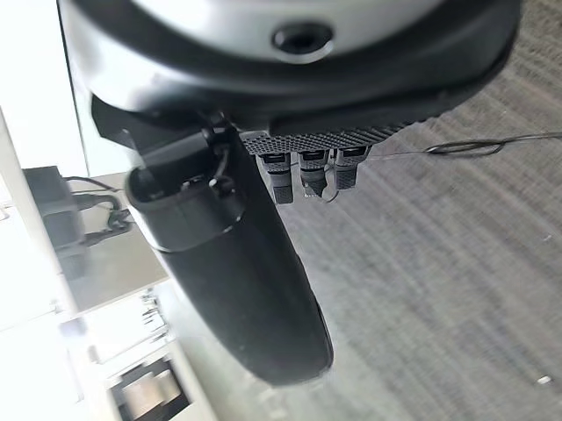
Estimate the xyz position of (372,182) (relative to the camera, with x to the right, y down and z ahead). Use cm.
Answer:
(24.9, -10.1, 71.3)

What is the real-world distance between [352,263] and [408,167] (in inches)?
13.42

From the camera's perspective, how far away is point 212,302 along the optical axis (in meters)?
0.068

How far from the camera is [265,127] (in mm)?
62

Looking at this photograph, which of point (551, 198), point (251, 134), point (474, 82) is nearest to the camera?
point (474, 82)

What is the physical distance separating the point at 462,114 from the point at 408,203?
0.217 metres

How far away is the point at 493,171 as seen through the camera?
0.520 metres

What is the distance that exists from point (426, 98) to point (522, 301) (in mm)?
701

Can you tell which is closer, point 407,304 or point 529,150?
point 529,150

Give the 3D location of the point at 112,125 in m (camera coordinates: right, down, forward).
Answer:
(-0.037, -0.021, 0.059)

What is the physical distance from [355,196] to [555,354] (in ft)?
1.770

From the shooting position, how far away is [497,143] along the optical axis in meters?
0.504

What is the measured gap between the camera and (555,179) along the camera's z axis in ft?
1.503

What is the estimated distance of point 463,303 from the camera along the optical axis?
0.628m

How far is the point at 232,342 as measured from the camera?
0.242 ft

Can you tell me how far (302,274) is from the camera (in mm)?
78

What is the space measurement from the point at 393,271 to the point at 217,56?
30.88 inches

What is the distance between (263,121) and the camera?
6.0 cm

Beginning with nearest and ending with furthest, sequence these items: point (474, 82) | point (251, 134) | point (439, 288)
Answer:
1. point (474, 82)
2. point (251, 134)
3. point (439, 288)

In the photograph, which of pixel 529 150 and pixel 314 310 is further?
pixel 529 150

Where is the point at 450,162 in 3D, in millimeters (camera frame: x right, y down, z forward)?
(366, -124, 571)

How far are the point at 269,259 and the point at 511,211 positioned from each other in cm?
64.1

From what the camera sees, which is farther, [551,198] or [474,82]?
[551,198]
